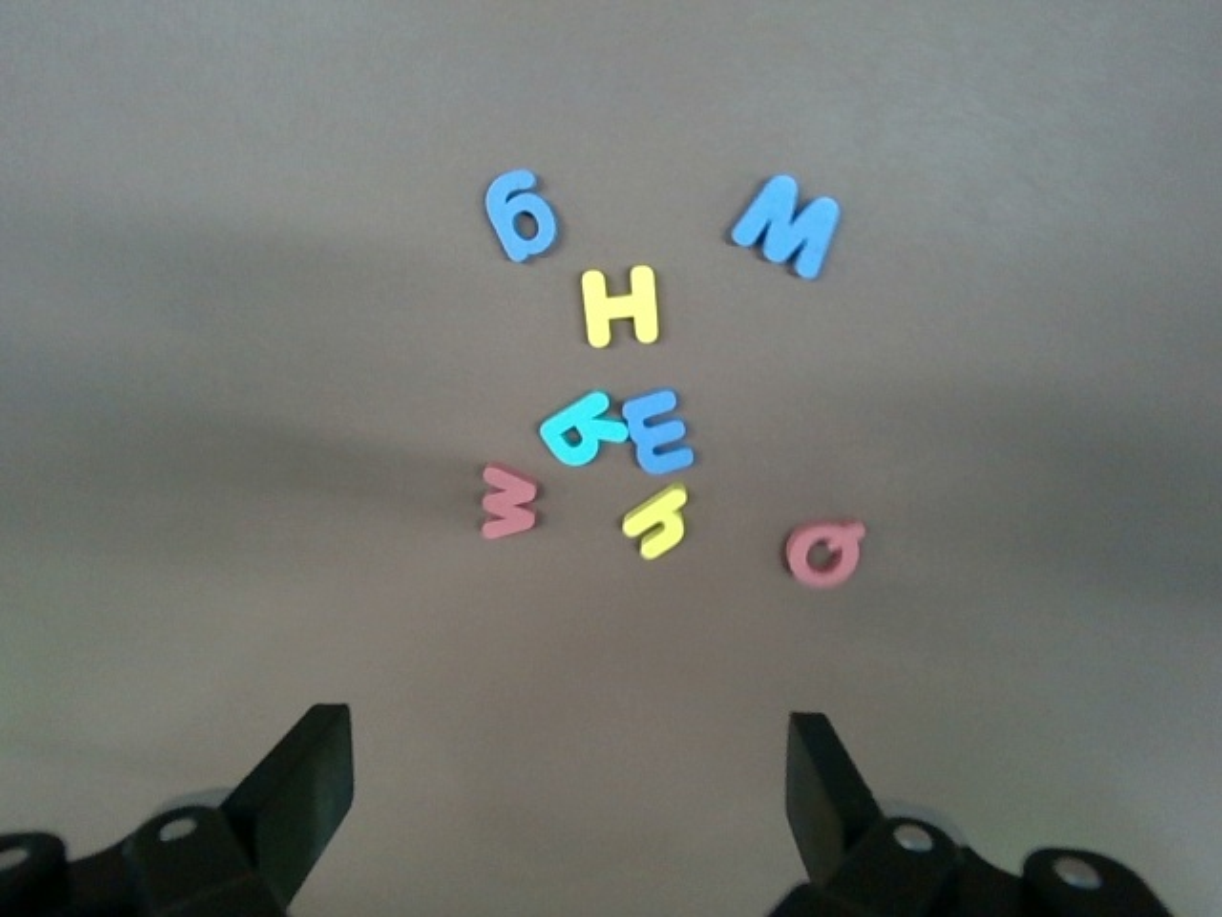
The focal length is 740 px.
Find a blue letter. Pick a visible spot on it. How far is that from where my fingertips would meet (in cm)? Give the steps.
Where the fingertips would meet: at (570, 746), depth ≈ 16.4 cm
Blue letter: at (804, 234), depth ≈ 29.9 cm
Ahead = object depth - fingertip depth = 29.9 - 16.4 = 13.5 cm
Right of the fingertips ≈ 8.6 cm
Down from the fingertips ≈ -15.6 cm
Distance = √(ahead² + right² + down²) = √(13.5² + 8.6² + (-15.6)²) = 22.4 cm
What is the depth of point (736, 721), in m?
0.392
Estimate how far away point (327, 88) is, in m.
0.288
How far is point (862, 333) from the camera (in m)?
0.321
